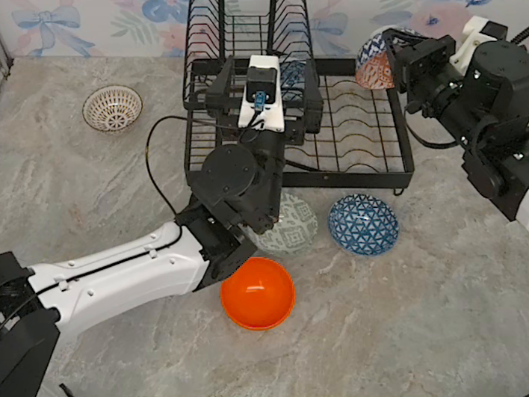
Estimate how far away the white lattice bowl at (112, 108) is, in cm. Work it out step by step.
Real span ≈ 11.7 cm
Opposite edges: (82, 108), (143, 108)
Span in pixels = 143 - 82 = 61 px
Focal length ≈ 560 px
Depth = focal length * real span / span in pixels = 560 * 11.7 / 61 = 107.4 cm
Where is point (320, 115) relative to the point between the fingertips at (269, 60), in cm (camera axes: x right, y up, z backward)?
5.8, -7.0, 4.4
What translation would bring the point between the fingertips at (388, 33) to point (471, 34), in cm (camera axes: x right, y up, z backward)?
8.6, -1.1, 6.1
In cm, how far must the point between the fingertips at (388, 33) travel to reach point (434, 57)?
10.7
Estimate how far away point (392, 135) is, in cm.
108.5
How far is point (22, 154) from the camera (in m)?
1.07
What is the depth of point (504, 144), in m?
0.60
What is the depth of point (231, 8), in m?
1.16
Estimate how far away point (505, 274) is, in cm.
92.3
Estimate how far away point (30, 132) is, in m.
1.11
